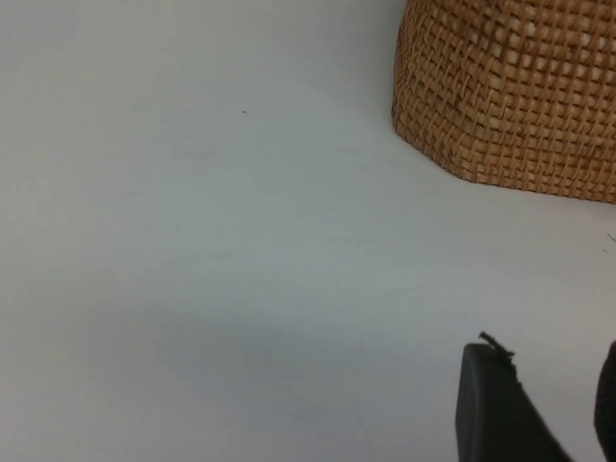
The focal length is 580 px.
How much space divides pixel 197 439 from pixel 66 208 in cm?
12.8

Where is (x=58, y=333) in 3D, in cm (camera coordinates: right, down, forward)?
(-9.4, 3.9, 22.2)

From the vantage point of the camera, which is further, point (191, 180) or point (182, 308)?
point (191, 180)

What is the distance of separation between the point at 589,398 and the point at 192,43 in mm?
311

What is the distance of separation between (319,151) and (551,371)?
0.165m

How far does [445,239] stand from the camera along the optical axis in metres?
0.290

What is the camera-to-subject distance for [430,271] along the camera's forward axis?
27.3 centimetres

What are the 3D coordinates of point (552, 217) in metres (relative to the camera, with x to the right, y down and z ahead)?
(0.135, -0.008, 0.315)

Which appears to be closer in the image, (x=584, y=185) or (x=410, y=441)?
(x=410, y=441)

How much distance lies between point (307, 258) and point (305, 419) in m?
0.079

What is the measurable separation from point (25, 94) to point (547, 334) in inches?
11.59

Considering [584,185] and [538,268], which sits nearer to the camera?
[538,268]

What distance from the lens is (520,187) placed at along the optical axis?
0.324 m

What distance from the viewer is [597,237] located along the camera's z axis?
0.309 meters

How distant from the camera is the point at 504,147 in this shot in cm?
30.4

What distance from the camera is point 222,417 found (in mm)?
207

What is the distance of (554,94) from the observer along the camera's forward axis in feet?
0.921

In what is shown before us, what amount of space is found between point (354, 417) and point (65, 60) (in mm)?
272

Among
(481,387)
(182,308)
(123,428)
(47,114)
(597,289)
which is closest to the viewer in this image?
(481,387)

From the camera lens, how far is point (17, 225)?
0.256 meters

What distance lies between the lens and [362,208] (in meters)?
0.297

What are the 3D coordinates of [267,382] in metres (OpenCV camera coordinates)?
(-0.015, 0.057, 0.220)

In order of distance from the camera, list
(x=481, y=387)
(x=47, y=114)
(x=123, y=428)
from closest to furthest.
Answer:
(x=481, y=387), (x=123, y=428), (x=47, y=114)
